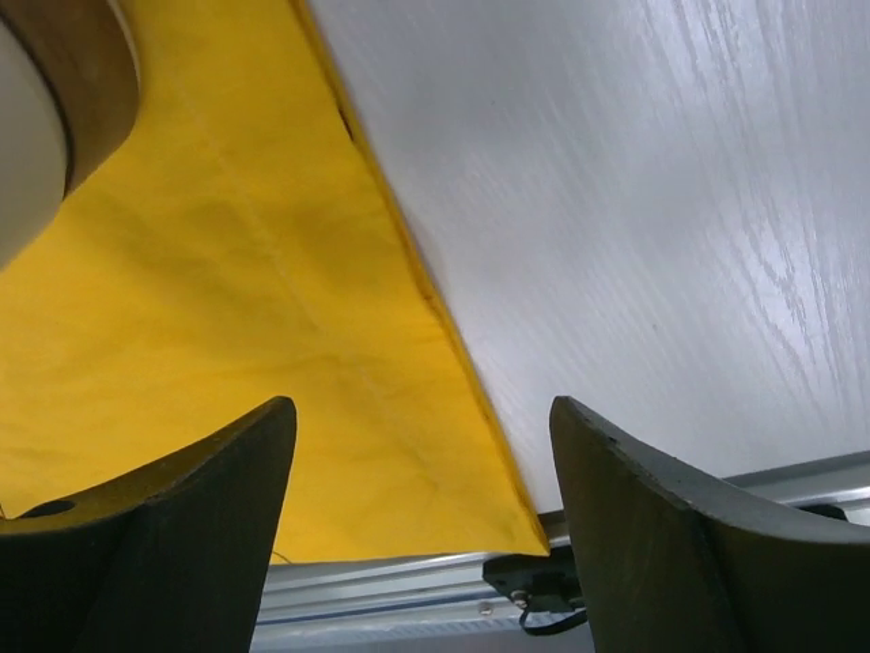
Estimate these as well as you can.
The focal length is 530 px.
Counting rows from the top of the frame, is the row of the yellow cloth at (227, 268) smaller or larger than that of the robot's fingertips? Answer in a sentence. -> The row number is smaller for the yellow cloth at (227, 268).
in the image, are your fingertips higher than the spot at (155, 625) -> Yes.
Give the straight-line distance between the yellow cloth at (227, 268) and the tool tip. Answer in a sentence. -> Measured from the fingertips, the yellow cloth is 0.086 meters away.
